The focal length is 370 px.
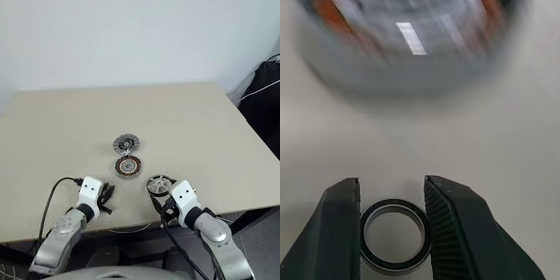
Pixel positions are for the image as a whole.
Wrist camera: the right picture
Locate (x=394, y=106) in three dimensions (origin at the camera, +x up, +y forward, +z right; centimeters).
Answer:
(1.3, 14.3, -1.0)

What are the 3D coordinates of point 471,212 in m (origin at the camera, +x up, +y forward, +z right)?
(-0.015, 0.075, 0.010)

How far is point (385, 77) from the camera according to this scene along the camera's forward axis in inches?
5.22

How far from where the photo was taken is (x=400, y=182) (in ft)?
0.382

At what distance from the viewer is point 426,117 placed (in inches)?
5.54

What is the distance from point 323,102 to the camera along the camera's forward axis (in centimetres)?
14.1

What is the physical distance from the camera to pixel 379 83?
135mm

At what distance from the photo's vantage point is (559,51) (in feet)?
0.579

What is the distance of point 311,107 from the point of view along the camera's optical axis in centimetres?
13.8

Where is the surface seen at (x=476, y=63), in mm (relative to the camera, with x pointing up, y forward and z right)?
(27, 136, 20)

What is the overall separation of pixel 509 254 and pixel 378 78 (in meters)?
0.086

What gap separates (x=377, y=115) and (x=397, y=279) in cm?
6.8

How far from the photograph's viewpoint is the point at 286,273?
0.061m

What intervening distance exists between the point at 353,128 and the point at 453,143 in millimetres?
37

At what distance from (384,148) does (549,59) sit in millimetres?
91

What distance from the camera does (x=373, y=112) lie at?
5.50 inches
